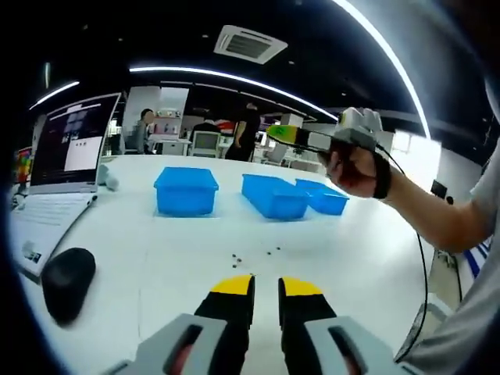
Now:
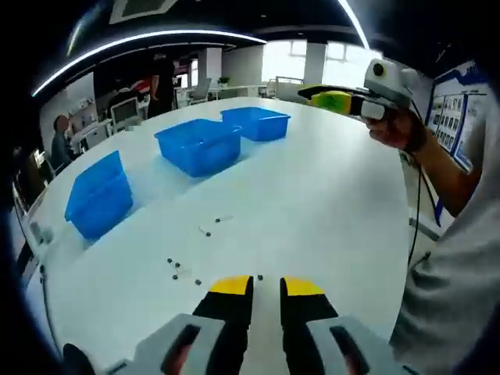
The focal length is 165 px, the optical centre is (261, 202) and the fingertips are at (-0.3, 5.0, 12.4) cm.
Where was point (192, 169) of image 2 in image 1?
[266, 211]
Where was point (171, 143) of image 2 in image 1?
[253, 186]
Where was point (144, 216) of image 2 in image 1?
[220, 223]
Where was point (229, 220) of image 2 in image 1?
[286, 252]
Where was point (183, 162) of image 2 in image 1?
[260, 202]
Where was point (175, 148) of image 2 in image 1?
[256, 190]
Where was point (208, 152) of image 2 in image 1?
[280, 204]
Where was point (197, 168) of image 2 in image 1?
[269, 211]
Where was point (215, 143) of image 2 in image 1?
[287, 199]
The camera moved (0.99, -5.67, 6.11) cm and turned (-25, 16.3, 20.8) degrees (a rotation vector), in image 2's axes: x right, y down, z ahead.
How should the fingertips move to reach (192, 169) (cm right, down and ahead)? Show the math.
Match in image 1: (266, 211)
Lens distortion: too large to triangulate
Estimated depth ≈ 23.7 cm
Right of the camera ≈ -10.8 cm
Down from the camera ≈ -5.1 cm
Offset = (right, down, depth) − fingertips = (-10.8, -5.1, 23.7) − (-0.3, 5.0, 12.4) = (-10.5, -10.1, 11.3) cm
Would the fingertips close on that exact spot? no
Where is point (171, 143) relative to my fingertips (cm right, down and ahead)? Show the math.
Match in image 1: (253, 186)
Lens distortion: too large to triangulate
Estimated depth ≈ 23.4 cm
Right of the camera ≈ -15.2 cm
Down from the camera ≈ -10.0 cm
Offset = (right, down, depth) − fingertips = (-15.2, -10.0, 23.4) − (-0.3, 5.0, 12.4) = (-14.9, -15.0, 11.0) cm
Would the fingertips close on that exact spot? no
